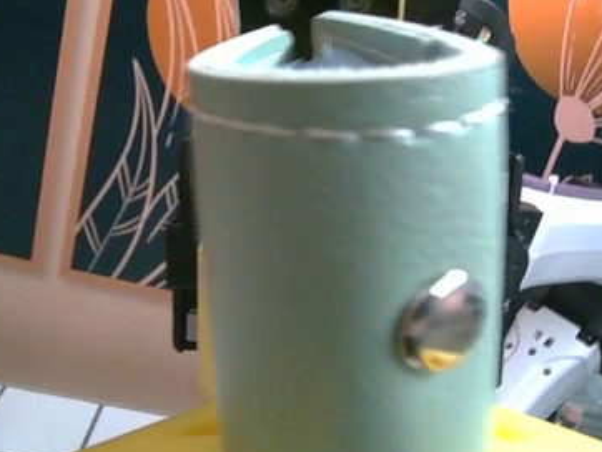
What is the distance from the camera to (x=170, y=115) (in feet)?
2.238

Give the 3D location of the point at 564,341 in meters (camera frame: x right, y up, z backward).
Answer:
(0.196, -0.086, -0.481)

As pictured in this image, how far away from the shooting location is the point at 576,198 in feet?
1.423

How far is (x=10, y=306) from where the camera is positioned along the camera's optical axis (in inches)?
29.72

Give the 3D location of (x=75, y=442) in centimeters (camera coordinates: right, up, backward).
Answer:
(-21.5, -20.7, -65.7)

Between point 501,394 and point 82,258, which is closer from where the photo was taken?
point 501,394

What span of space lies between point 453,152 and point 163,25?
0.646m

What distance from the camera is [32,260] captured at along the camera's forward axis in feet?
2.431

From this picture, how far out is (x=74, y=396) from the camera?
2.422ft

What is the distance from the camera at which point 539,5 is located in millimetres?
642

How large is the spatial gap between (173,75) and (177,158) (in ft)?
0.285

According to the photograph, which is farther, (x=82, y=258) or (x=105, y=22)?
(x=82, y=258)

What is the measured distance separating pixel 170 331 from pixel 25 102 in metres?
0.293

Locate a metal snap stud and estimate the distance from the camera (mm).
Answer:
[441,326], 53 mm

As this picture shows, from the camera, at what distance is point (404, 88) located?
1.86 inches

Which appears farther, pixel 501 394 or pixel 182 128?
pixel 182 128

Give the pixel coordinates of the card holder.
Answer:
[346, 334]

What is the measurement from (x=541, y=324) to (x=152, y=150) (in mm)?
423

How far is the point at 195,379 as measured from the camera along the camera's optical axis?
79.0 centimetres
